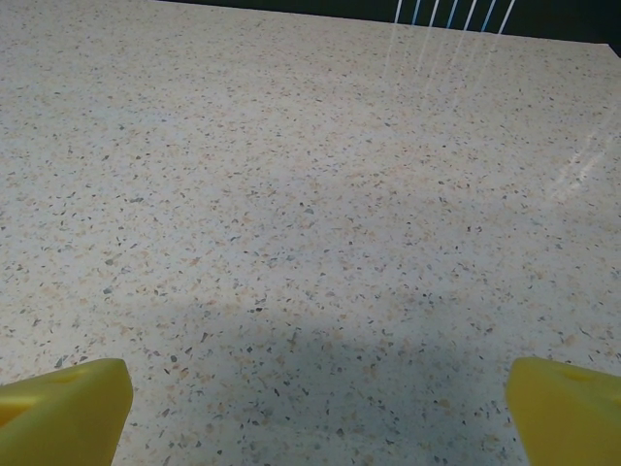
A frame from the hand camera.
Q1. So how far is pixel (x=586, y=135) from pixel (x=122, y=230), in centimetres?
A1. Estimated: 33.6 cm.

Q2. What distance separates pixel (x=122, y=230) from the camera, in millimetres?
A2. Looks like 208 mm.

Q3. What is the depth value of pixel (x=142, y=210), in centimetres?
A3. 21.7 cm or so.

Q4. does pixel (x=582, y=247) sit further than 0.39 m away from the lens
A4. No.

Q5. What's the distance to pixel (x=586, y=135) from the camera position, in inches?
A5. 11.5 in, roughly.

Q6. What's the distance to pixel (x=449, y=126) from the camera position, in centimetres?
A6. The depth is 28.7 cm.

